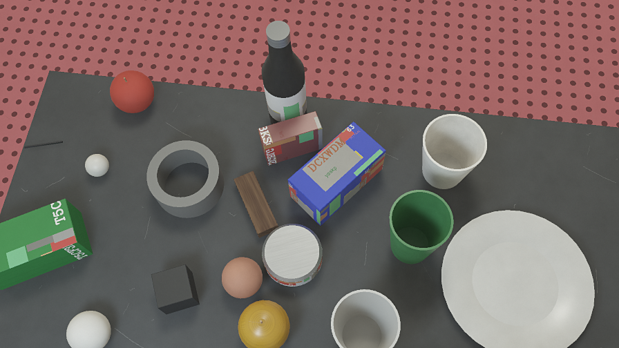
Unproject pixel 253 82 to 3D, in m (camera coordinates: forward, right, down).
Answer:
(1.995, -0.183, -0.298)

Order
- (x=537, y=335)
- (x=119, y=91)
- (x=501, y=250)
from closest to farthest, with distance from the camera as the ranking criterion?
(x=537, y=335)
(x=501, y=250)
(x=119, y=91)

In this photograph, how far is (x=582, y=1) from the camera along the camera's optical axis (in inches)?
82.04

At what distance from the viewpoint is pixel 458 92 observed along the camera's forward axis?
77.15 inches

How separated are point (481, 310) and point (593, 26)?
154.6 cm

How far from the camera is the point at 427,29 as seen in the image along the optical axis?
6.748 ft

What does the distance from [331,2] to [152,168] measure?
4.524 feet

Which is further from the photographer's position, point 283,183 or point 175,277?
point 283,183

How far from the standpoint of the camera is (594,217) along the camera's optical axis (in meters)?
0.902

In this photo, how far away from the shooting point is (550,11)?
2071 millimetres

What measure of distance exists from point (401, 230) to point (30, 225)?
52.5 cm

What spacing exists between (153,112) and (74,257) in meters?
0.260

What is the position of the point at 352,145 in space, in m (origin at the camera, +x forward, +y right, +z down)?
(0.882, 0.062, -0.041)

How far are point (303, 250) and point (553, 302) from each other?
354mm

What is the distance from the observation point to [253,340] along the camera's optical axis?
0.792m

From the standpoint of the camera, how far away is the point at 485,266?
0.874m

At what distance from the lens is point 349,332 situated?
33.19 inches

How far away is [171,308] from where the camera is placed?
0.844 metres

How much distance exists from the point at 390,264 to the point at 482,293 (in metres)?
0.133

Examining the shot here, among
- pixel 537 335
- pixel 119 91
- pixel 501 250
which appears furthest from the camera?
pixel 119 91

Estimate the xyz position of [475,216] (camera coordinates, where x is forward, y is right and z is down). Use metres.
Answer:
(0.907, 0.246, 0.063)
